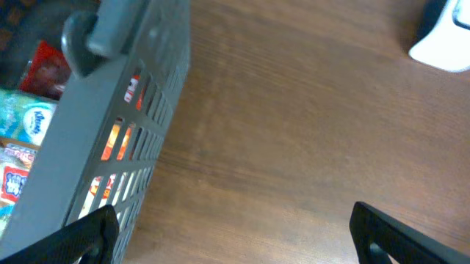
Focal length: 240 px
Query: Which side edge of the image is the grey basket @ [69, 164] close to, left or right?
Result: left
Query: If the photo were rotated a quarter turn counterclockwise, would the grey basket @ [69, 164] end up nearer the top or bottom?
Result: bottom
